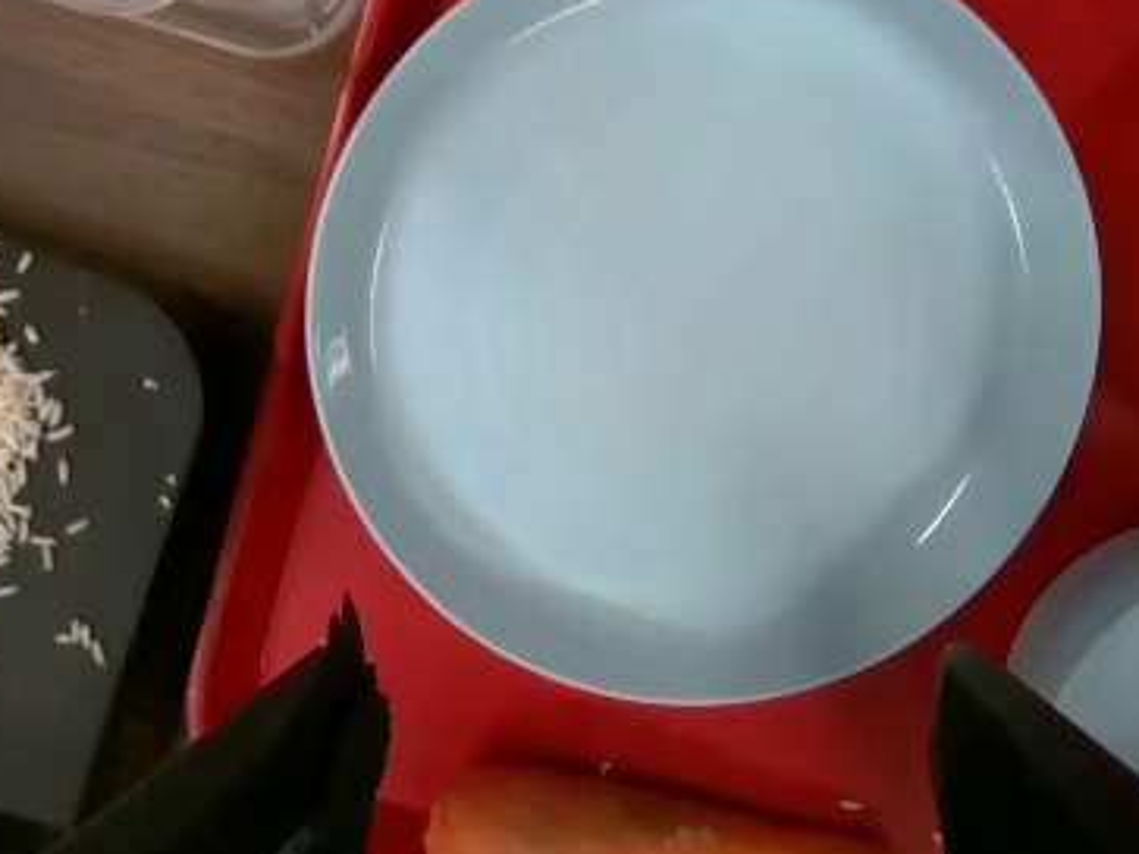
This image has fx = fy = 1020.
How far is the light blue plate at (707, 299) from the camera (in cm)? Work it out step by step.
Real size ~ 18.6 cm
Edge pixels: (309, 309), (1096, 309)
Size in pixels = 1096 - 309 = 787 px
Distance from the camera = focal length * real size / size in pixels = 1020 * 18.6 / 787 = 24.1 cm
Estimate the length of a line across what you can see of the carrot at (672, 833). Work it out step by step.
Real size ~ 10.7 cm
Edge pixels: (428, 833), (826, 833)
Size in pixels = 826 - 428 = 398 px
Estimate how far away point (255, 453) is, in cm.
24.2
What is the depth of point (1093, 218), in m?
0.261
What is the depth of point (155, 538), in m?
0.258
